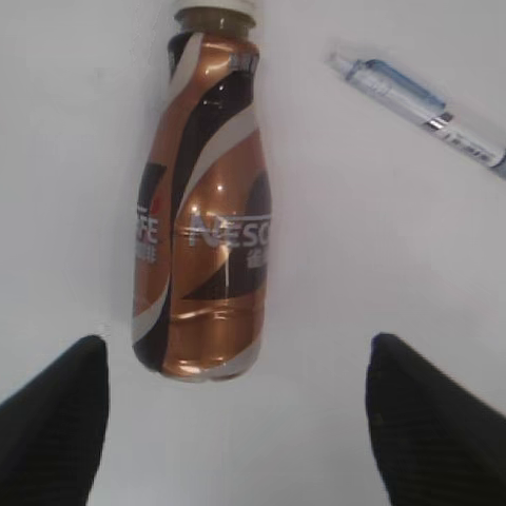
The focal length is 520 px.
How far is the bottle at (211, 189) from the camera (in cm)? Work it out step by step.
Real span ≈ 5.3 cm
Opposite edges: (139, 187), (269, 192)
Apparent span = √((269 - 139)² + (192 - 187)²) = 130 px
Distance = focal length · real span / apparent span = 520 · 5.3 / 130 = 21.2 cm
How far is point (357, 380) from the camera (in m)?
0.279
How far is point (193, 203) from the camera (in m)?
0.197
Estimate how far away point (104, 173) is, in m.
0.246
